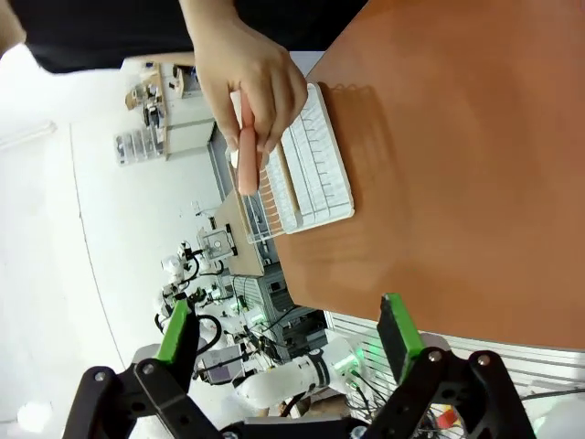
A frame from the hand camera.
distance camera to point (26, 133) (metres) ... 4.3
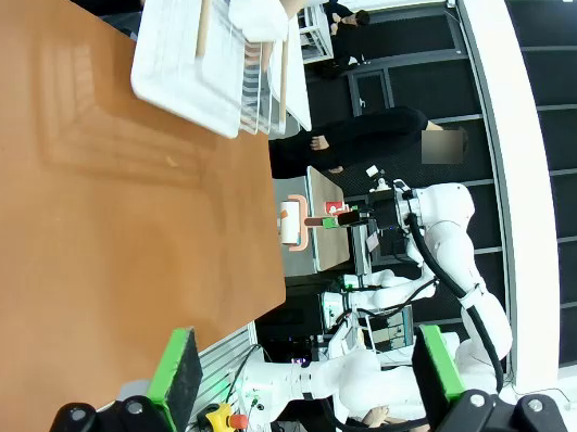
distance camera to point (209, 397) (metres) ... 0.9
